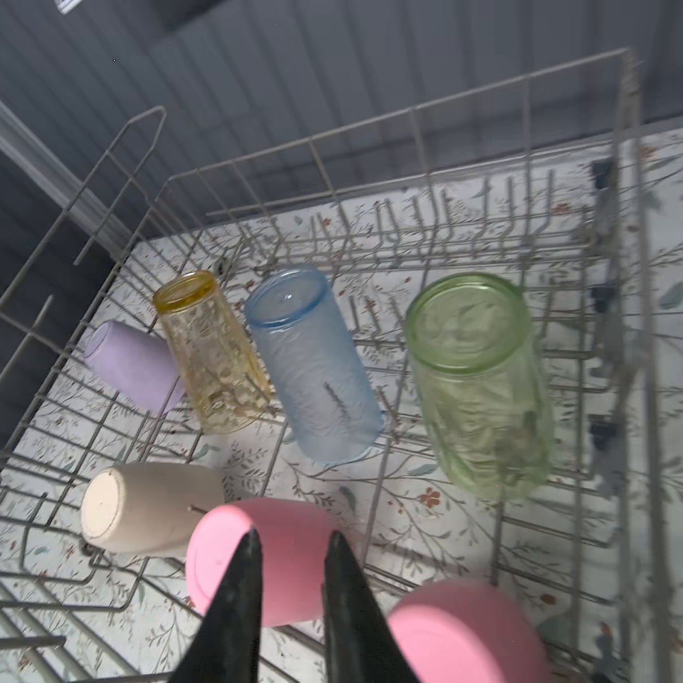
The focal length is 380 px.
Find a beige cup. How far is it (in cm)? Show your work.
Position in the image: (139, 518)
Endpoints: (81, 505), (197, 511)
Apparent size = sqrt((197 - 81)^2 + (511 - 505)^2) = 116 px
True size: about 9.3 cm
Depth = focal length * true size / apparent size = 380 * 9.3 / 116 = 30.5 cm
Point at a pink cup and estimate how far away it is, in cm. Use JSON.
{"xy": [295, 527], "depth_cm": 26.6}
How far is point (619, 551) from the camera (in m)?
0.253
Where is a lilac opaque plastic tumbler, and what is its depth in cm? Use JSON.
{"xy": [128, 357], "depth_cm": 42.9}
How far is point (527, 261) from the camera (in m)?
0.392
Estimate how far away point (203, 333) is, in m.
0.393
